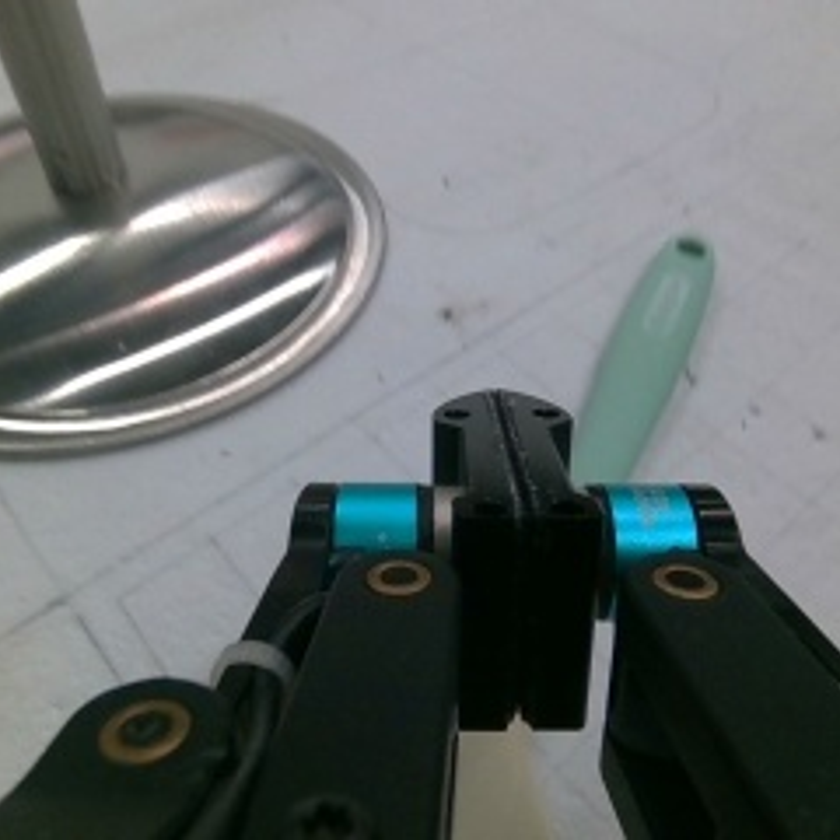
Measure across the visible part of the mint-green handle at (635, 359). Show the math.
Actual span: about 1.8 cm
Edge pixels: (605, 346), (675, 378)
Apparent span = sqrt((675 - 605)^2 + (378 - 346)^2) = 77 px
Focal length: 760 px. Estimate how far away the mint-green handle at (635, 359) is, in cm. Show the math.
Depth = focal length * actual span / apparent span = 760 * 1.8 / 77 = 17.8 cm
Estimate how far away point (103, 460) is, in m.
0.156
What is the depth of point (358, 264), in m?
0.200
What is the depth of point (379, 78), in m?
0.271
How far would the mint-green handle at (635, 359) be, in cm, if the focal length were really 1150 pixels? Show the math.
Depth = focal length * actual span / apparent span = 1150 * 1.8 / 77 = 26.9 cm
